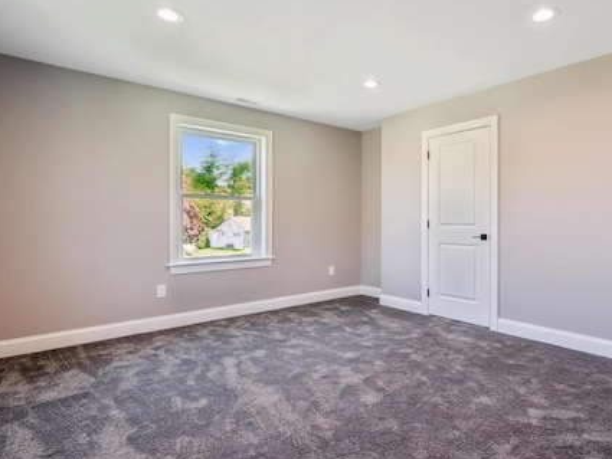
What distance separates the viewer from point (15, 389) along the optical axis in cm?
293

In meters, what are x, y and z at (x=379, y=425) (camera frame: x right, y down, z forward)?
(0.42, 1.08, 2.15)

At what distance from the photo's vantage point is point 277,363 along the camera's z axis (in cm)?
320

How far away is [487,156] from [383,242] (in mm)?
1804

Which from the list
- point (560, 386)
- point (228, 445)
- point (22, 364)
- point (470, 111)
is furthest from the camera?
point (470, 111)

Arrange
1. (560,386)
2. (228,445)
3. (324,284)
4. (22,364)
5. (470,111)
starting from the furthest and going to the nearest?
(324,284), (470,111), (22,364), (560,386), (228,445)

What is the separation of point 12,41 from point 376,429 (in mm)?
3809

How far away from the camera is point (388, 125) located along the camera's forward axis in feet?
16.6

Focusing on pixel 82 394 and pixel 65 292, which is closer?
pixel 82 394

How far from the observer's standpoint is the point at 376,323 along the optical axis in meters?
4.27

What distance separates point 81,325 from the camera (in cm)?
392

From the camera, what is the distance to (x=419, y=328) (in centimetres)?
398

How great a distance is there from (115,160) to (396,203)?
3102 millimetres

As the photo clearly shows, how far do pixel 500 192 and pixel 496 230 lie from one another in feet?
1.28

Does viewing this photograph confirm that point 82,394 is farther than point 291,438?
Yes

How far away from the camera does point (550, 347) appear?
3.23 metres

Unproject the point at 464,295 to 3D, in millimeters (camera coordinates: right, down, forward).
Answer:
(1742, 723, 4113)

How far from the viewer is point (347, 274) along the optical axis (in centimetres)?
580

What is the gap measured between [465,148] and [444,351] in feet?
7.06

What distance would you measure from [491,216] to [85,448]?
3604 millimetres

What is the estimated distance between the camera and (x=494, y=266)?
3.76 metres

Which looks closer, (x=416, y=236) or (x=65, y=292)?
(x=65, y=292)

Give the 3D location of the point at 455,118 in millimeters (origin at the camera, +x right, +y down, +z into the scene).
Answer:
(1670, -1224, 4182)
